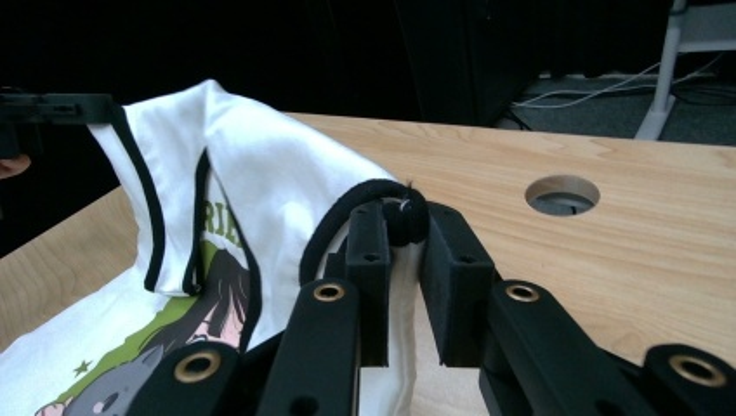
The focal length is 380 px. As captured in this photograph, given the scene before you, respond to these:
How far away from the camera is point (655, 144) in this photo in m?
0.29

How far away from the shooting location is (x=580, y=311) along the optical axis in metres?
0.20

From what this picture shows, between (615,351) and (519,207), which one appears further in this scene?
(519,207)

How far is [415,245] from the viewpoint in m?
0.10

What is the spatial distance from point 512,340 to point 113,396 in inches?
11.20

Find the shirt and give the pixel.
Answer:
(261, 163)

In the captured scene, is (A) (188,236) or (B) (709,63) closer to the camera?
(A) (188,236)

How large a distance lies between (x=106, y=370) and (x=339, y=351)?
291mm

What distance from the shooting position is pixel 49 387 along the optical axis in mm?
269

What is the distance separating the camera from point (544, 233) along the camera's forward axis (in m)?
0.26

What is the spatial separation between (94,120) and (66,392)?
20.2cm

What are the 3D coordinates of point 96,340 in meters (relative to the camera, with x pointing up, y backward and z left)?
(-0.104, -0.293, 0.212)

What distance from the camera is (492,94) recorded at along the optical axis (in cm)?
163.2

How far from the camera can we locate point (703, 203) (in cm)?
23.7

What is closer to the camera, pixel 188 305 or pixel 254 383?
pixel 254 383

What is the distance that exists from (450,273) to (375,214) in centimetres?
3.1

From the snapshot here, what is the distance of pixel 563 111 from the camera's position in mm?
1701

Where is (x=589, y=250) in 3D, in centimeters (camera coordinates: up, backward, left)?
(-2.6, -23.4, -13.9)
